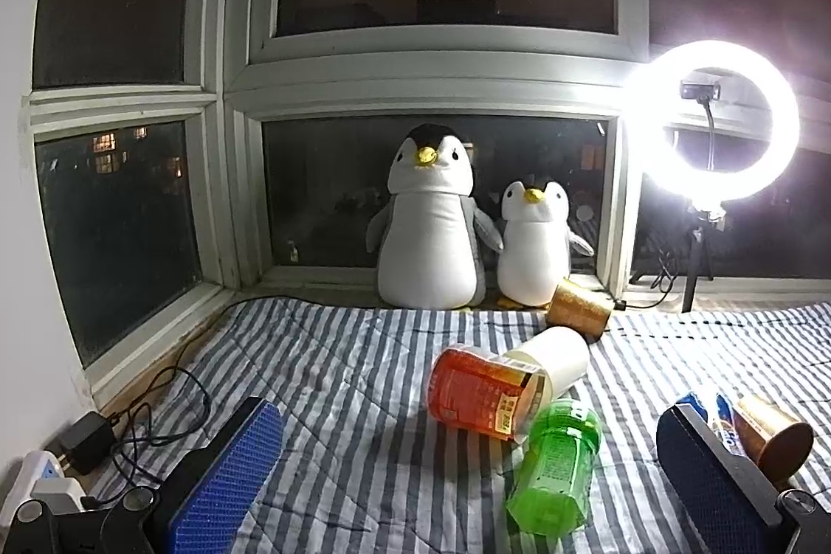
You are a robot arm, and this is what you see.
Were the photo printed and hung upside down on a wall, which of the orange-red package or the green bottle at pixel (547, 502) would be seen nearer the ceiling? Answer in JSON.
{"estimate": "the green bottle"}
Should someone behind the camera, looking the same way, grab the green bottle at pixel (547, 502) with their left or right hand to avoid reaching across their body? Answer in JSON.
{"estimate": "right"}
